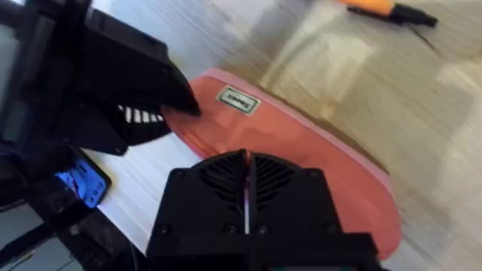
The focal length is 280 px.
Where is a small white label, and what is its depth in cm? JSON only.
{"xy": [235, 99], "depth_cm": 24.5}
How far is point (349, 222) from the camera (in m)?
0.198
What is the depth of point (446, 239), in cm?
25.5
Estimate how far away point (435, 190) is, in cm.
24.6
